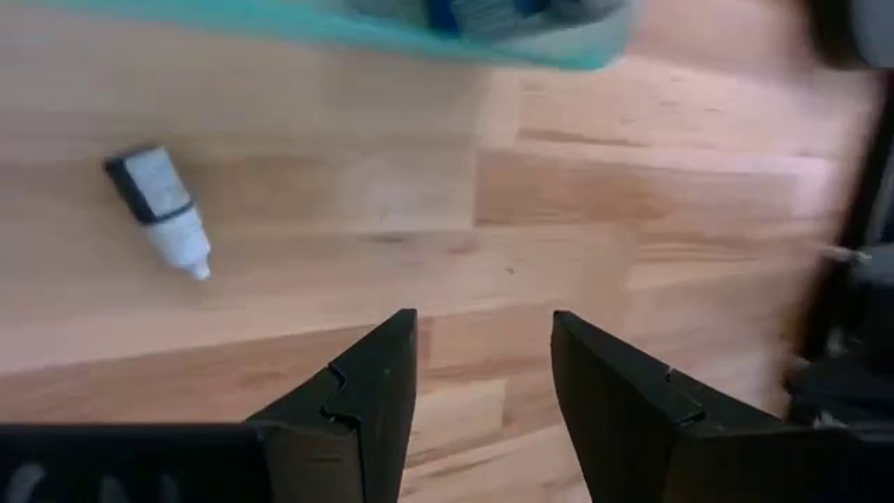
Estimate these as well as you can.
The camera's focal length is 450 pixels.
The small white-capped bottle — real length in cm? A rough figure will do. It's about 5 cm long.
